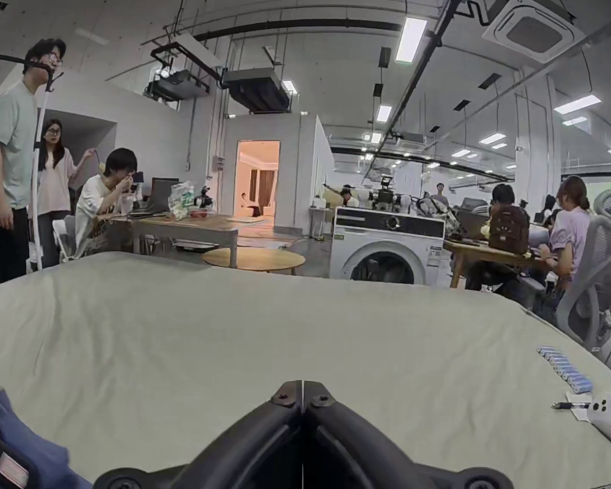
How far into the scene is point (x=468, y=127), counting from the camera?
6624 mm
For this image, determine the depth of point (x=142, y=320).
504 mm
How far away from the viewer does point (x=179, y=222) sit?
1160 mm
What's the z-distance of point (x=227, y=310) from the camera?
630 mm
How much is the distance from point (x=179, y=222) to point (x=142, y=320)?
753 mm
